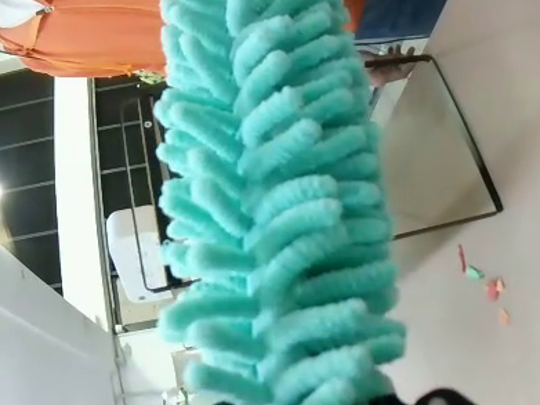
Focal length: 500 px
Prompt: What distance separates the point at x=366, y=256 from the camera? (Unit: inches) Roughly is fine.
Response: 5 inches.

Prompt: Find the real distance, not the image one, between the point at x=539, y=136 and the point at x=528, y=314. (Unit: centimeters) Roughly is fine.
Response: It comes to 19 centimeters.

